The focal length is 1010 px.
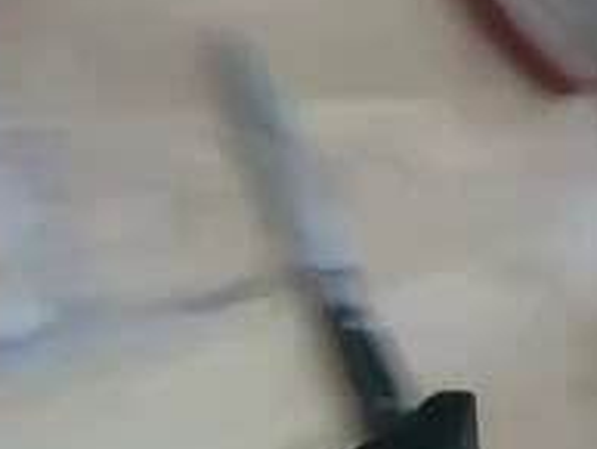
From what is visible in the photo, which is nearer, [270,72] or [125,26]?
[125,26]

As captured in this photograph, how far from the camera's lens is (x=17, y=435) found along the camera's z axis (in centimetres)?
33.6

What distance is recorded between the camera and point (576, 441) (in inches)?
20.70

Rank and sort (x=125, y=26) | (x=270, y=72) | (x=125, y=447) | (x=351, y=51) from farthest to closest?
(x=351, y=51) > (x=270, y=72) > (x=125, y=26) > (x=125, y=447)

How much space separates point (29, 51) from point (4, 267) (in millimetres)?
81

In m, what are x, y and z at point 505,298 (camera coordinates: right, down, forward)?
(0.109, 0.039, 0.523)

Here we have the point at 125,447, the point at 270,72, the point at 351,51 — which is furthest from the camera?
the point at 351,51

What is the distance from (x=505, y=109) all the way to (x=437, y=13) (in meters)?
0.07

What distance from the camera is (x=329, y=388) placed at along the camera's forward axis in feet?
1.39

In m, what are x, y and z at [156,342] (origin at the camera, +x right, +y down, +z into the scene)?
(-0.047, 0.042, 0.379)

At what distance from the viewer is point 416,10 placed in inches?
21.63

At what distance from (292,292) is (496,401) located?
132 millimetres

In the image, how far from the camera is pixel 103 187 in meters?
0.39

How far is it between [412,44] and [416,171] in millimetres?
76

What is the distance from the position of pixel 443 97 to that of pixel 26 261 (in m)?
0.26

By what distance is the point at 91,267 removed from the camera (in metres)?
0.37

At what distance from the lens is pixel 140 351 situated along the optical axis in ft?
1.22

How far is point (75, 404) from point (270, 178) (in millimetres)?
132

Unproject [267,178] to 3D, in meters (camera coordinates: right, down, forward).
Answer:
(-0.010, -0.019, 0.440)

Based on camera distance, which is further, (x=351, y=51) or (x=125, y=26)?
(x=351, y=51)

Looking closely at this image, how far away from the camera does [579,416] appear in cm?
53.5

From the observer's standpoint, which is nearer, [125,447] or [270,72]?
[125,447]

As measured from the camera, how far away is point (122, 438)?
0.36m
